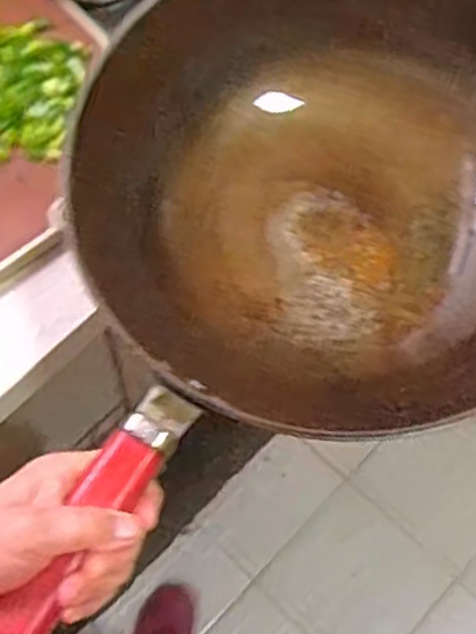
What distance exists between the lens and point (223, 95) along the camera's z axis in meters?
0.575

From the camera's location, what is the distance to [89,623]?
1.357 m

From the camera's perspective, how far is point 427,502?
4.697 feet

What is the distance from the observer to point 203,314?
1.736 feet

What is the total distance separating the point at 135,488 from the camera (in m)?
0.413

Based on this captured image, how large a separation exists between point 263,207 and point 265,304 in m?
0.072

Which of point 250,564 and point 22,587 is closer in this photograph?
point 22,587

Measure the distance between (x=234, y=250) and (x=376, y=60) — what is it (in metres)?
0.165

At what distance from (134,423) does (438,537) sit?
1127 millimetres

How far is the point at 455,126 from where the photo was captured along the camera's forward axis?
57.4 centimetres

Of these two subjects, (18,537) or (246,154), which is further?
(246,154)

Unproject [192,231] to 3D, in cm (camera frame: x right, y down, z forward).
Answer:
(-3.1, -5.7, 54.7)

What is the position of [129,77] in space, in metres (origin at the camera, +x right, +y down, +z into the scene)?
(-0.073, -0.157, 0.543)

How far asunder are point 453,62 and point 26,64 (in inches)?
16.93

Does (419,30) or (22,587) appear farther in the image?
(419,30)

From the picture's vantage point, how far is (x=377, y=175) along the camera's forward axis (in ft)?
1.939

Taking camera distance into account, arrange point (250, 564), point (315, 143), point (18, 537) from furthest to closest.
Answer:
1. point (250, 564)
2. point (315, 143)
3. point (18, 537)

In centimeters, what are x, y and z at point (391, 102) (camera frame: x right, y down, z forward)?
(10.6, -14.8, 58.1)

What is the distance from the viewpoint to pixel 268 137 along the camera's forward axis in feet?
1.930

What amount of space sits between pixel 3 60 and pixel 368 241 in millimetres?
452

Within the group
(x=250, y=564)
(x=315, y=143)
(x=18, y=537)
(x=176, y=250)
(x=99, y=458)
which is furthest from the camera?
(x=250, y=564)

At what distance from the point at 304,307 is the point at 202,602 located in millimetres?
1009

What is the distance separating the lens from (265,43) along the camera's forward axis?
1.864 feet
